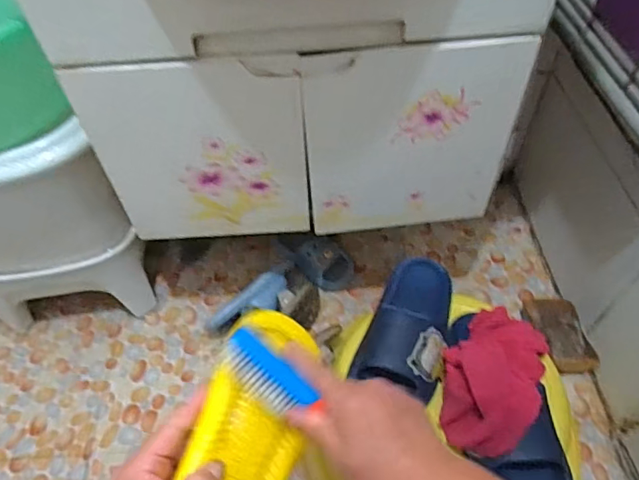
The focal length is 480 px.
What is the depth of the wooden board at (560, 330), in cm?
84.7
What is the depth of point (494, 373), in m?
0.59
